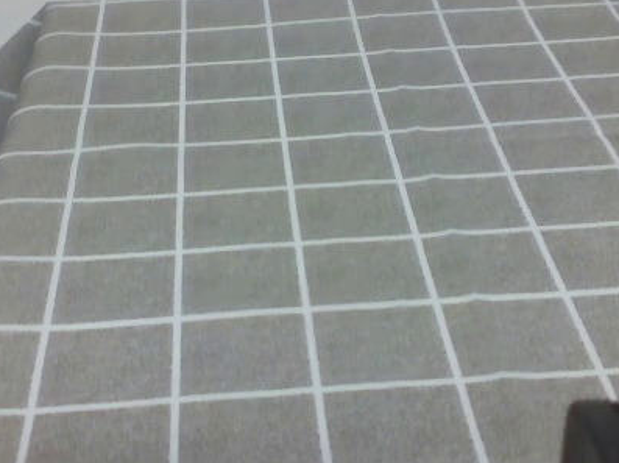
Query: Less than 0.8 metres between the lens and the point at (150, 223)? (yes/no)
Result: Yes
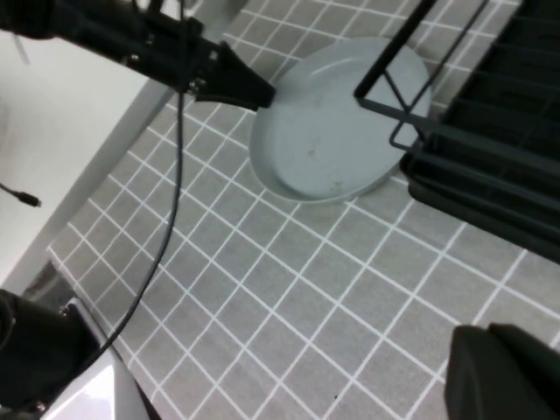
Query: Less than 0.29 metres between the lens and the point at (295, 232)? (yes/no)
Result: No
